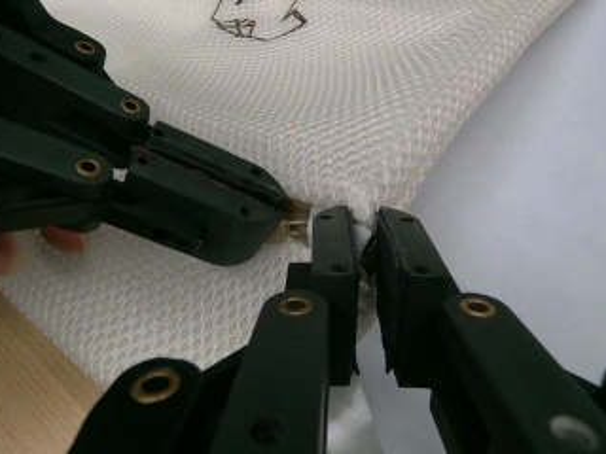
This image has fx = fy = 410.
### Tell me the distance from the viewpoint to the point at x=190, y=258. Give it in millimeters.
That's 124 millimeters.

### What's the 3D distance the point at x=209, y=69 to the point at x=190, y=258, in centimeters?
Looks like 11.4 centimeters.

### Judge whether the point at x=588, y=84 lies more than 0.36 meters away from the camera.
no

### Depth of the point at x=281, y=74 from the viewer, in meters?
It's 0.186 meters away.

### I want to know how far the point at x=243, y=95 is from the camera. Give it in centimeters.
I'd say 17.5 centimeters.

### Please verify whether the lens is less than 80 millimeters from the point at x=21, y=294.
no

